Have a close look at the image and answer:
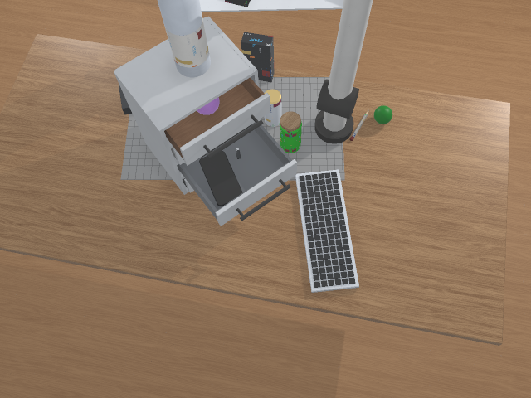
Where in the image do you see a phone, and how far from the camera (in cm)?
(221, 178), 158.1 cm

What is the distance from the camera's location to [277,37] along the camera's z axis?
2.91 m

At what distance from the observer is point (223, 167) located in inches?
62.77

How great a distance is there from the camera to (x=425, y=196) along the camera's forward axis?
165.9cm

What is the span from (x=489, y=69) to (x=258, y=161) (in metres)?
1.71

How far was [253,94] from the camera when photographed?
57.95 inches

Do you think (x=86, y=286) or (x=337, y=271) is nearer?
(x=337, y=271)

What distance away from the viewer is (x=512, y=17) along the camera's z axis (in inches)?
114.72

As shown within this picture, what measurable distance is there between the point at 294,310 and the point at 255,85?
1.18 m

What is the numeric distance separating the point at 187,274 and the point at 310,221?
37.5 cm

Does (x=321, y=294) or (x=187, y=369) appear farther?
(x=187, y=369)

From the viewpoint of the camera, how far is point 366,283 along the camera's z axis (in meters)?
1.56

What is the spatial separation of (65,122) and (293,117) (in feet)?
2.42

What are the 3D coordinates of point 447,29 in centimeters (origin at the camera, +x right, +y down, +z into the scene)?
(92.4, -86.1, 289.7)

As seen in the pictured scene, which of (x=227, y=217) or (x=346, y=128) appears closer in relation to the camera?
(x=227, y=217)

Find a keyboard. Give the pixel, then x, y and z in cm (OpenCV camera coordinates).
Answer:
(326, 231), at (17.2, 9.2, 160.9)

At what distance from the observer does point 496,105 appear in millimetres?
1778

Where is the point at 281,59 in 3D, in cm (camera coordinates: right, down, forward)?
(8.1, -69.9, 285.4)

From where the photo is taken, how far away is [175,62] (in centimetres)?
139.6
